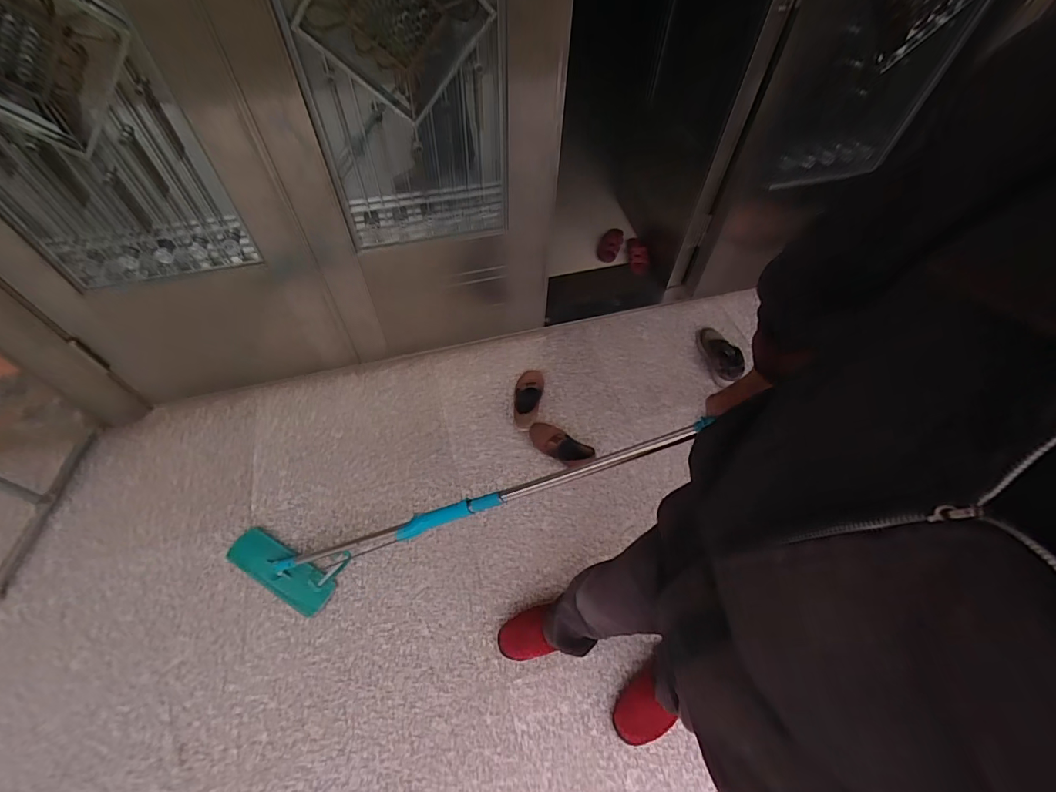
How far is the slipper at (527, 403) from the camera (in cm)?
153.4
